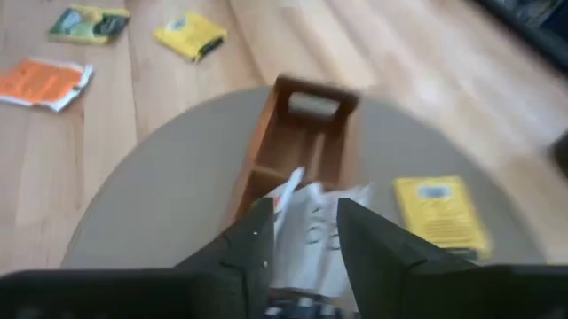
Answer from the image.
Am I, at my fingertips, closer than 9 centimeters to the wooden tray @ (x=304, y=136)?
No
